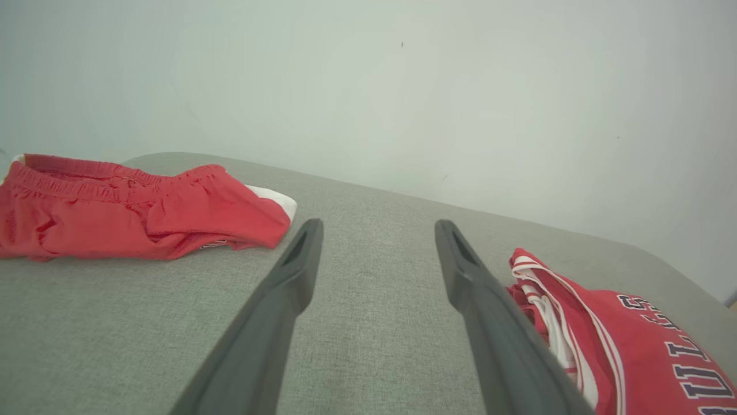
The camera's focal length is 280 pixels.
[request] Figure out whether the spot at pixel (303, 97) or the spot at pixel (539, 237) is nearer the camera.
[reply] The spot at pixel (539, 237) is closest.
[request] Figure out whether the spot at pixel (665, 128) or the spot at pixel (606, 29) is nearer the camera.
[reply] The spot at pixel (606, 29) is closest.
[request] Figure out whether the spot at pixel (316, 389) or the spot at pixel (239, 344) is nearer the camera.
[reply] The spot at pixel (239, 344) is closest.
